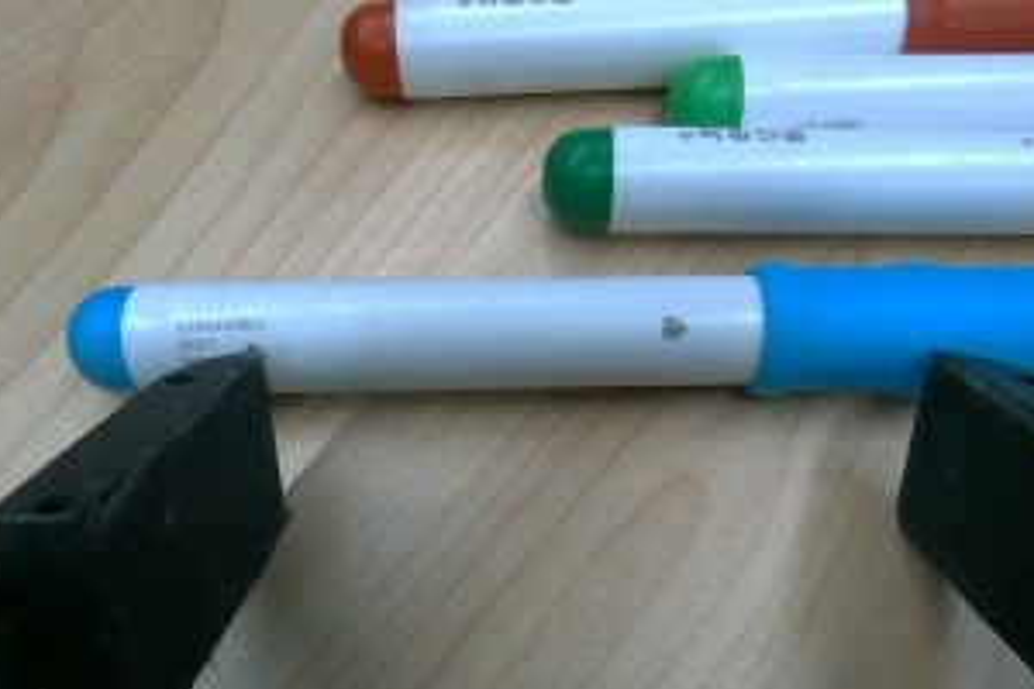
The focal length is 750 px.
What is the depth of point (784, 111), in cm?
11.1
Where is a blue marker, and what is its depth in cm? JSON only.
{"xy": [784, 328], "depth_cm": 9.3}
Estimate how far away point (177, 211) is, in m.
0.118
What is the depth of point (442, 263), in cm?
11.5
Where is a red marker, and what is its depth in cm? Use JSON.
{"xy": [422, 46], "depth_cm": 11.6}
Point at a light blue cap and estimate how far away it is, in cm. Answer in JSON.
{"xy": [859, 322], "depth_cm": 9.3}
